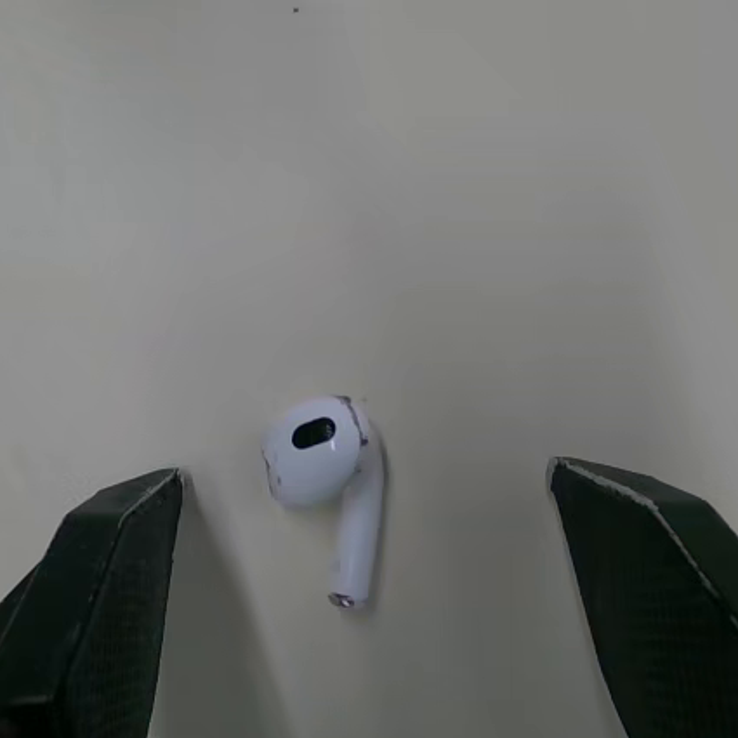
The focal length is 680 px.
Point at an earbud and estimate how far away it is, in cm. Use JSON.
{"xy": [322, 452], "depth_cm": 9.4}
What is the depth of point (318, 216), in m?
0.10
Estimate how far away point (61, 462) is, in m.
0.10
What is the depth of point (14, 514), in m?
0.10
